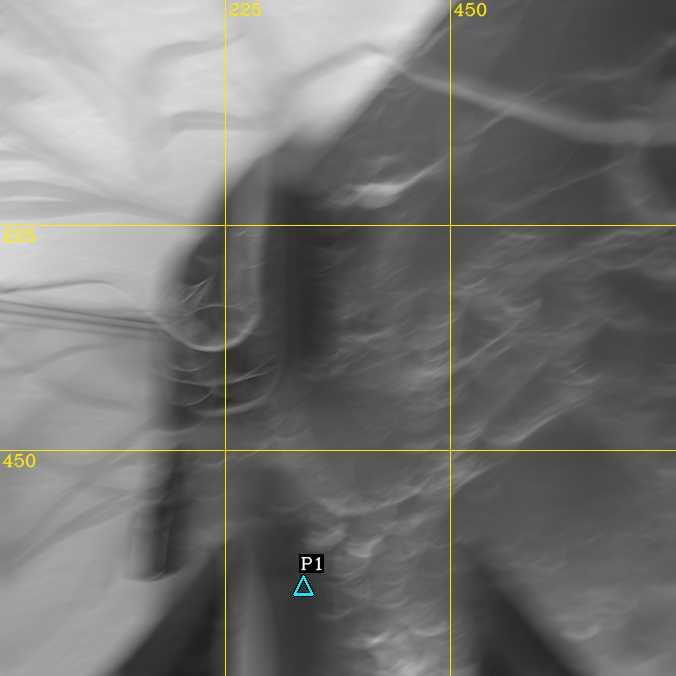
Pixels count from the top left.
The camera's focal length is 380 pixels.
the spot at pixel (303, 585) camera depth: 0.360 meters
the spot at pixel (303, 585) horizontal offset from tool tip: 0.030 meters to the left
